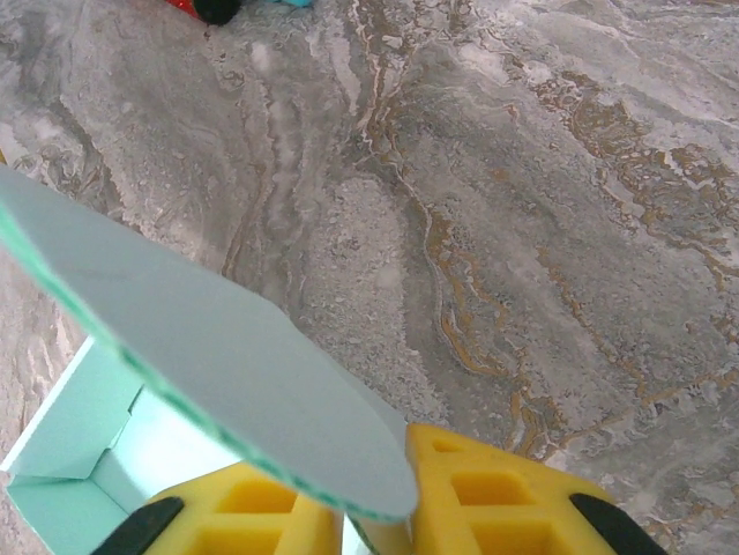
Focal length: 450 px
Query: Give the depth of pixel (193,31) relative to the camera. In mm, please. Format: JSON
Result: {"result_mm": 351}
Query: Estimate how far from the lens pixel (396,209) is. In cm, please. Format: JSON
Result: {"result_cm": 23.2}
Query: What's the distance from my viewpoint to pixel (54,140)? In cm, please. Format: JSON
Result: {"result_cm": 35.3}
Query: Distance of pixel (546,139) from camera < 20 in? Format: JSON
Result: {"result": true}
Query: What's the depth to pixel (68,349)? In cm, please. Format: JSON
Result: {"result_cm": 26.6}
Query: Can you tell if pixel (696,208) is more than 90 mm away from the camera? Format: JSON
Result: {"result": true}
